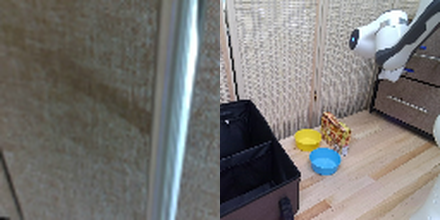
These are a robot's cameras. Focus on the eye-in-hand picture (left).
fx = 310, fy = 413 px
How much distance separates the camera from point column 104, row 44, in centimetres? That's 12.8 centimetres.
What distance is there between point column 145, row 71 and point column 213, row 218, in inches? Approximately 3.0 inches.
